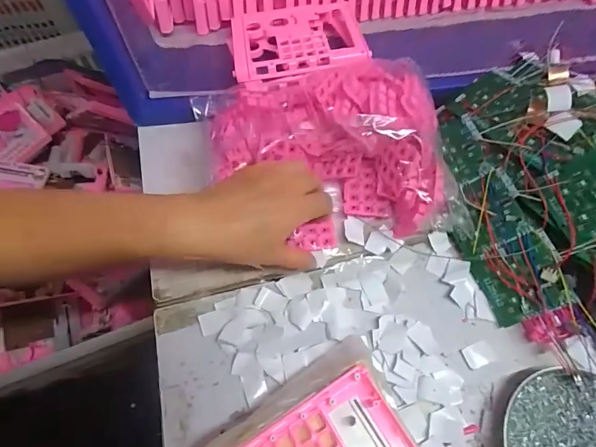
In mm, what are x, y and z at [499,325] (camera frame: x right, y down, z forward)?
(198, 100, 372)

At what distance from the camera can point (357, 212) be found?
40.3cm

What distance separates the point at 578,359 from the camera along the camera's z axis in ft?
1.182

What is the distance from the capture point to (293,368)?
35.3cm

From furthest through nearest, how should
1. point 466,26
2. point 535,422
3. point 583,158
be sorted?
point 466,26, point 583,158, point 535,422

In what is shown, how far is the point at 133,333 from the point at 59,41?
817mm

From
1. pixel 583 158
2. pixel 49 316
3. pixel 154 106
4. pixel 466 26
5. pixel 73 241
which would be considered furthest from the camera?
pixel 49 316

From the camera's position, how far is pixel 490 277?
0.381 metres

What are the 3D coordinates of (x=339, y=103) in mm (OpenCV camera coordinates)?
(43, -124, 392)

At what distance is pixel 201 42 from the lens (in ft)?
1.772

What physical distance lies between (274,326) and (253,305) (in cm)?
3.1

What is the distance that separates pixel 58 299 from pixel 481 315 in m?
0.691

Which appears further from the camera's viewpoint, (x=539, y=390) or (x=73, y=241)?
(x=539, y=390)

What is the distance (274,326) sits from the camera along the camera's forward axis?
0.370 m

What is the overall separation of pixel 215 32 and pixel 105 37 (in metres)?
0.183

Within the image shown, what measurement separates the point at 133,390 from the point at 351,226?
291 mm

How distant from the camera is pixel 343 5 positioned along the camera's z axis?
51.5cm

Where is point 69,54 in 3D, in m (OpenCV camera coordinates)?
(-0.607, -0.449, 1.007)

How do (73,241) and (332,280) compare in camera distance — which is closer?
(73,241)

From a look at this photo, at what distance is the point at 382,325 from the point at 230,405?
0.160 meters

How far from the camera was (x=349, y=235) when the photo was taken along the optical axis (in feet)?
1.302

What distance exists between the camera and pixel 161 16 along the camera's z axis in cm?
51.5

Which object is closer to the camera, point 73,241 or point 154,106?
point 73,241
